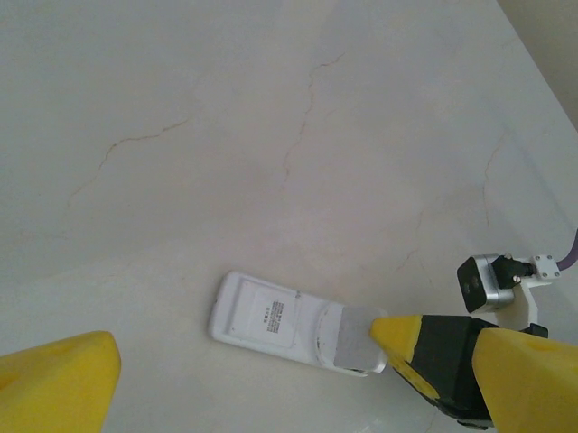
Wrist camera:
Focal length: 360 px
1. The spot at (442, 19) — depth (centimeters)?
The camera is 55.6 centimeters from the spot at (442, 19).
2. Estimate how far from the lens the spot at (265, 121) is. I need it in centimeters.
About 36.5 centimeters.
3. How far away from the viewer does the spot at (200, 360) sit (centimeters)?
Approximately 26.9 centimeters.
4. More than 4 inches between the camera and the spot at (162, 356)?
yes
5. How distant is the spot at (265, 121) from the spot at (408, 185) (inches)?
Around 7.0 inches.
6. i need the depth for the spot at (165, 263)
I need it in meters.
Roughly 0.283 meters.
